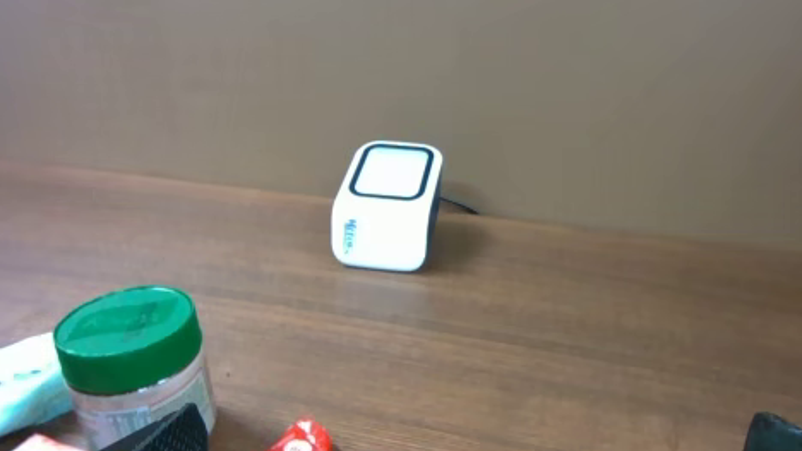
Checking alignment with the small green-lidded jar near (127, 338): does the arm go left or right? left
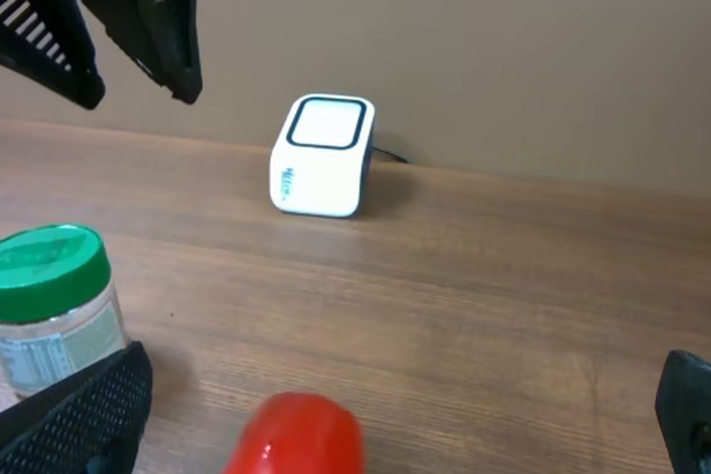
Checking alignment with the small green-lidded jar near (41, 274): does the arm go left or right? left
